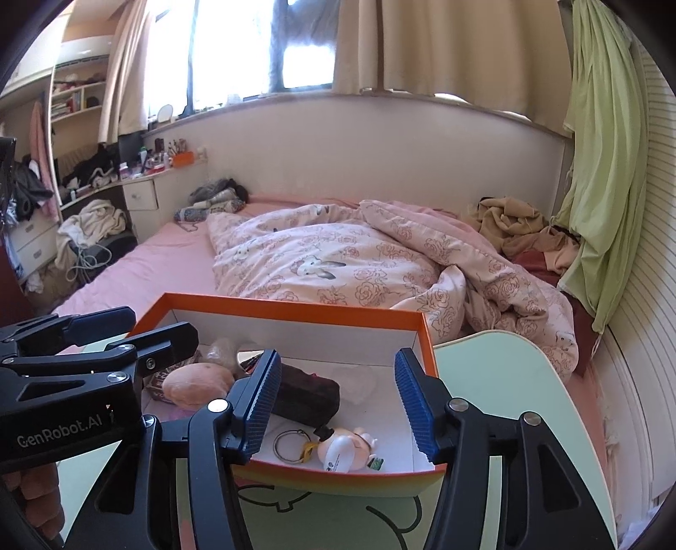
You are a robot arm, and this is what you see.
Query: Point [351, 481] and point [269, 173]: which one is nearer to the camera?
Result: Point [351, 481]
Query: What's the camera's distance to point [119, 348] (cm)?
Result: 7.4cm
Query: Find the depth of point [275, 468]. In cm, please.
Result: 10.3cm
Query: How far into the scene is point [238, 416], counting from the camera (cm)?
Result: 6.9cm
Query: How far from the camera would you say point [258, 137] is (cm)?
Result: 114.8cm
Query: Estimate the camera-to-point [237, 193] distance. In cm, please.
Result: 128.8cm
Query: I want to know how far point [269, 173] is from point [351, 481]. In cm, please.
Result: 138.9cm
